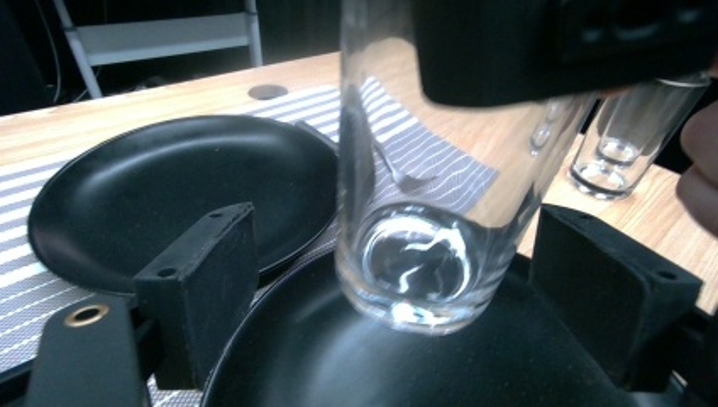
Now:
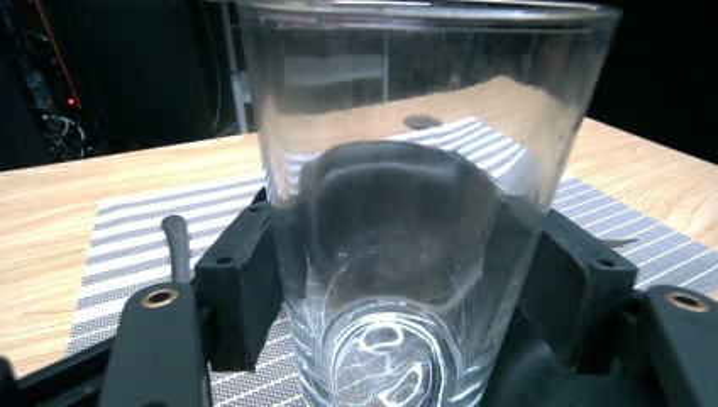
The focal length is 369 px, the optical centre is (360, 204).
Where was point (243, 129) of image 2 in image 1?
[95, 94]
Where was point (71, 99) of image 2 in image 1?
out of view
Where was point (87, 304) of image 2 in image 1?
out of view
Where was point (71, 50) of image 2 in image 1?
out of view
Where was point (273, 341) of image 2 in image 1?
hidden
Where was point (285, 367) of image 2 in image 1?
hidden
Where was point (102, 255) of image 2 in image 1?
out of view
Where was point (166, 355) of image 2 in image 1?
on the gripper
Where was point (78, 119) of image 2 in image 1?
out of view
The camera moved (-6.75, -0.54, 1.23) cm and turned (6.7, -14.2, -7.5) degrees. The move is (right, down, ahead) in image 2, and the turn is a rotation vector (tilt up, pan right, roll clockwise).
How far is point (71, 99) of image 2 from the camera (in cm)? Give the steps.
Match in image 1: out of view, so can't triangulate
Depth ≈ 153.4 cm
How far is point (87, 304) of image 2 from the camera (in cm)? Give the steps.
Match in image 1: out of view, so can't triangulate
Depth ≈ 23.9 cm
